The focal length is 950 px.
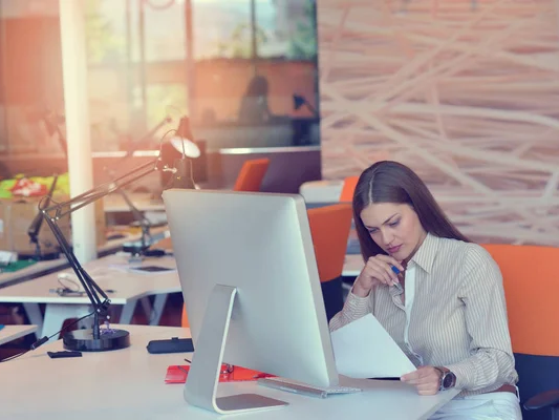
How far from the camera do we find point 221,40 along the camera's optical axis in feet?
27.6

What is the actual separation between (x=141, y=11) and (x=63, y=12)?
164 inches

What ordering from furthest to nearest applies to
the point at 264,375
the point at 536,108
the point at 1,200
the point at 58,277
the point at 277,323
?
the point at 536,108 > the point at 1,200 > the point at 58,277 > the point at 264,375 > the point at 277,323

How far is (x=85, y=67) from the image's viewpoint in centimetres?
455

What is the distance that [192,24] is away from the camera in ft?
27.9

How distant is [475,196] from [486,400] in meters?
4.33

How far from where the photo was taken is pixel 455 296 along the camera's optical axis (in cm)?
231

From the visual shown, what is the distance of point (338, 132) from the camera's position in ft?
21.8

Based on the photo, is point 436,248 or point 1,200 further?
point 1,200

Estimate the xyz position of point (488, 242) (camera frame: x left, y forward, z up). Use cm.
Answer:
(-143, 649, -22)

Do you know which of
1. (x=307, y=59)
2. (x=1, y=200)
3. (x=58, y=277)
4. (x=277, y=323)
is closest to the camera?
(x=277, y=323)

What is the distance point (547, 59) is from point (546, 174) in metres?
0.77

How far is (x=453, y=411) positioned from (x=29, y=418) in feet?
3.26

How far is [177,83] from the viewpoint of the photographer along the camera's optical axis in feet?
27.8

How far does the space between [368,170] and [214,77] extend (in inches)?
239

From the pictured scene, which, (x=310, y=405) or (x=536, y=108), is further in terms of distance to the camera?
(x=536, y=108)

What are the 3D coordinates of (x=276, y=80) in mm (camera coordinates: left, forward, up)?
(27, 8251, 1128)

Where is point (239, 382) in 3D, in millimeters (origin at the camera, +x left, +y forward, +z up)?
(94, 2239, -408)

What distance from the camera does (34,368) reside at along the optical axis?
243 cm

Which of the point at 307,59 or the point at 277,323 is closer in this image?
the point at 277,323

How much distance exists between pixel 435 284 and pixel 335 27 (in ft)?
14.5

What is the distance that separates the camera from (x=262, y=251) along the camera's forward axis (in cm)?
185

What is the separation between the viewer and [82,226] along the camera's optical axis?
4595 millimetres
